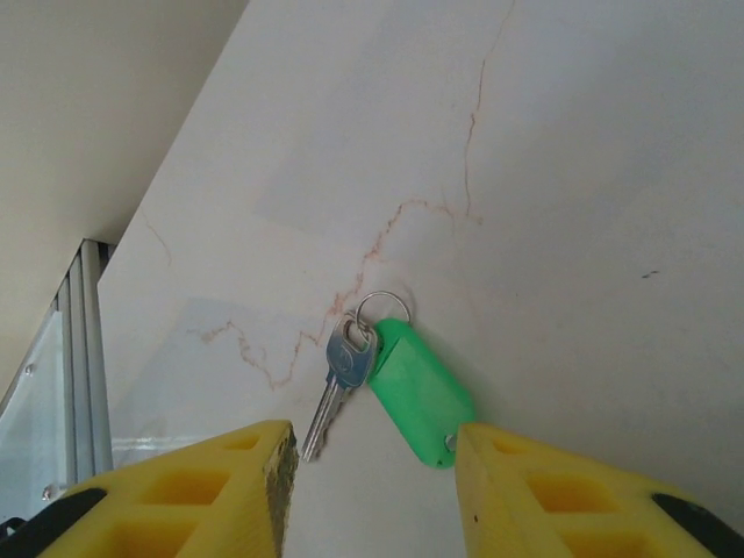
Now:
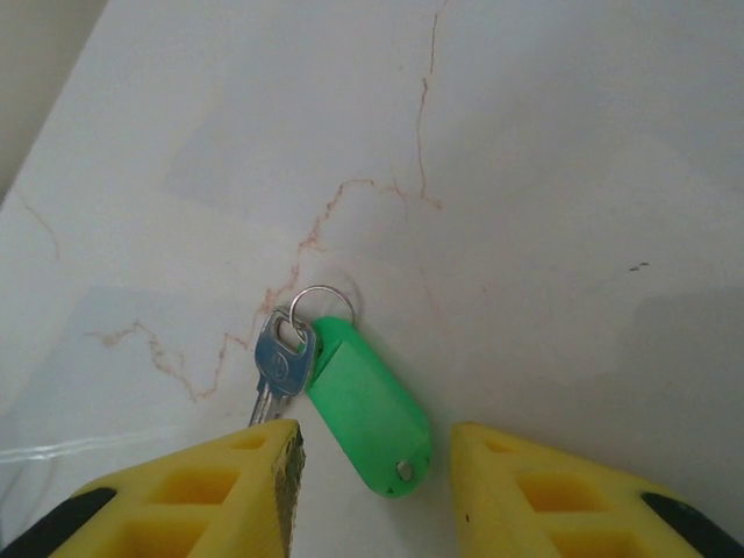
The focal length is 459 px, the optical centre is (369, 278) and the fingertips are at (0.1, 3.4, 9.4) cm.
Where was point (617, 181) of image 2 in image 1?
[634, 200]
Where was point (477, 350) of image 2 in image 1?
[510, 346]
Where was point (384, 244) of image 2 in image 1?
[434, 255]
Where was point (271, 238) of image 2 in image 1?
[341, 251]
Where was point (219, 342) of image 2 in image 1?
[295, 338]
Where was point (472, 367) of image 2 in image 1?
[506, 360]
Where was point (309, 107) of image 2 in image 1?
[376, 141]
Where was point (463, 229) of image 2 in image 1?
[500, 242]
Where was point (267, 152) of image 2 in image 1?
[340, 179]
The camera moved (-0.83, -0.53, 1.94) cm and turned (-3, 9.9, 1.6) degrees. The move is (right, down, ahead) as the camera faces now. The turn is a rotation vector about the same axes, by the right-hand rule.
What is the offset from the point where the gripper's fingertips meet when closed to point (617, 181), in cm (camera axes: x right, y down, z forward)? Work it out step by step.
Match in image 1: (634, 200)
Lens distortion: small
Corrected for the turn = (634, 200) rotated by (3, -9.9, -1.6) degrees = (537, 176)
Disparity in x = 537 − 617 = -80 px
Pixels from centre = 537 − 369 = 168 px
Depth = (focal length × move right − pixels from centre × move ahead) / disparity = (459 × (-0.83) − 168 × 1.94) / (-80) = (-380.97 − 325.92) / (-80) = -706.89 / (-80) = 8.8 cm
Right of the camera = (x − centre x) × depth / focal length = (617 − 369) × 8.8 / 459 = 4.8 cm
Down from the camera = (y − centre y) × depth / focal length = (181 − 278) × 8.8 / 459 = -1.9 cm
From the fingertips = (right, down, depth) − fingertips = (4.8, -1.9, 8.8) − (0.1, 3.4, 9.4) = (4.7, -5.3, -0.6) cm
Between the fingers? no
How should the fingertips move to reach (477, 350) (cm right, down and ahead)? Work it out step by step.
Match in image 1: (510, 346)
Lens distortion: small
Corrected for the turn = (510, 346) rotated by (3, -9.9, -1.6) degrees = (428, 317)
Disparity in x = 428 − 477 = -49 px
Pixels from centre = 428 − 369 = 59 px
Depth = (focal length × move right − pixels from centre × move ahead) / disparity = (459 × (-0.83) − 59 × 1.94) / (-49) = (-380.97 − 114.46) / (-49) = -495.43 / (-49) = 10.1 cm
Right of the camera = (x − centre x) × depth / focal length = (477 − 369) × 10.1 / 459 = 2.4 cm
Down from the camera = (y − centre y) × depth / focal length = (350 − 278) × 10.1 / 459 = 1.6 cm
From the fingertips = (right, down, depth) − fingertips = (2.4, 1.6, 10.1) − (0.1, 3.4, 9.4) = (2.3, -1.8, 0.7) cm
Between the fingers? maybe
